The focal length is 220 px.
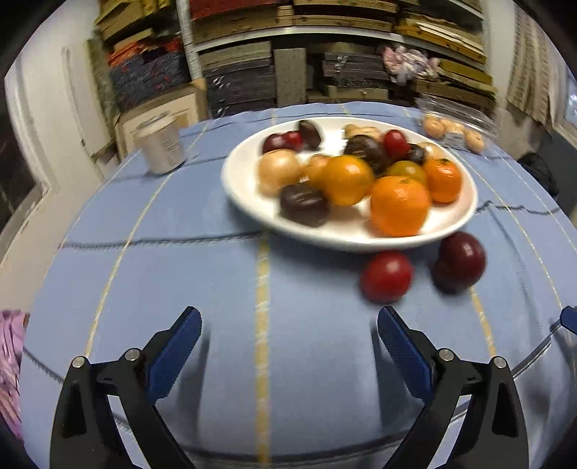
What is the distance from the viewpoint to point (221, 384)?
0.11 m

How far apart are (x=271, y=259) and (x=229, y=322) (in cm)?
5.6

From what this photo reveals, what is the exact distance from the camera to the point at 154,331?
131 mm

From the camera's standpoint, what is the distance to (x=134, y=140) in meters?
0.98

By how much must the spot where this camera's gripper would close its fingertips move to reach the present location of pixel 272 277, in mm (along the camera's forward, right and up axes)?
(25, -12, 13)

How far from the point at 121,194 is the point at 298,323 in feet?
1.08

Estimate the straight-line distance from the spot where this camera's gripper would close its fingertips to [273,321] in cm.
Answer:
1.7

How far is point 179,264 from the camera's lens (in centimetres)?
17.1

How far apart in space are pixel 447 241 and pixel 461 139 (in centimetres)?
31.9

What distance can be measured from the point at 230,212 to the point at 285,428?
7.26 inches

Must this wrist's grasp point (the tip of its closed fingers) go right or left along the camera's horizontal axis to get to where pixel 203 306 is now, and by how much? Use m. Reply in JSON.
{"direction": "left", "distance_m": 0.060}

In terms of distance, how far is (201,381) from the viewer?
10.8 centimetres

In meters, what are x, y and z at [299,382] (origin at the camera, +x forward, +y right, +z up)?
(0.107, 0.005, -0.076)

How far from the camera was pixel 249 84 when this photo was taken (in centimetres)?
97.1

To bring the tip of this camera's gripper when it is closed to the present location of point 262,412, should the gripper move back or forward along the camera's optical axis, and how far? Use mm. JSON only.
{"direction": "back", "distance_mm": 34}

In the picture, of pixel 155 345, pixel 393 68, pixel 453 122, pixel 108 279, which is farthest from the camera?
pixel 393 68

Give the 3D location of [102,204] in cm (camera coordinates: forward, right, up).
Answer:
(25.6, -29.8, 6.5)

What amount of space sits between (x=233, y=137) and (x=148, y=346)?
36.6cm

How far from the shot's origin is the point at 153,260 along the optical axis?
0.579 feet

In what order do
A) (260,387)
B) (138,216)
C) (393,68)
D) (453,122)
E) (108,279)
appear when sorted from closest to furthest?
1. (260,387)
2. (108,279)
3. (138,216)
4. (453,122)
5. (393,68)

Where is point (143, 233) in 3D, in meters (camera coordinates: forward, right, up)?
(0.203, -0.159, 0.013)

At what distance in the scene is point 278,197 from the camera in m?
0.16

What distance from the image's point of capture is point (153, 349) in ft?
0.23

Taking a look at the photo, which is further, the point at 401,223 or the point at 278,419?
the point at 401,223

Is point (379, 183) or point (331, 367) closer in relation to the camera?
point (331, 367)

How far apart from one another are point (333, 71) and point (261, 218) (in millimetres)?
1232

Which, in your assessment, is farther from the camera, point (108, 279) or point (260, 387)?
point (108, 279)
